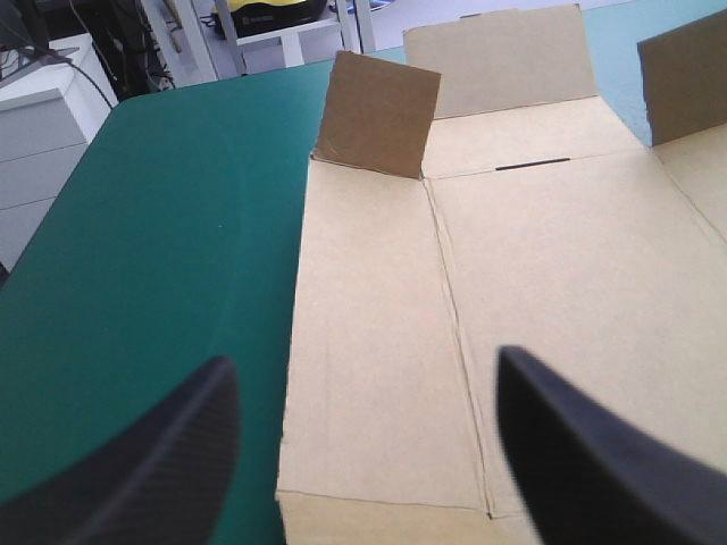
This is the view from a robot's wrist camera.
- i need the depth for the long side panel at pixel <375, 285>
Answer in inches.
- ~15.4in.
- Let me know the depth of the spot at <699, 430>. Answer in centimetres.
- ~27.8cm.
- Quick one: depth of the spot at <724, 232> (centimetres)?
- ~37.9cm.
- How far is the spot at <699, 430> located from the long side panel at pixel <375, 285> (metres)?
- ~0.202m.
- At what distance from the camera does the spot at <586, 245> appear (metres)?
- ~0.390m.
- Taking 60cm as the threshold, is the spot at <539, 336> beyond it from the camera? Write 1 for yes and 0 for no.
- 0
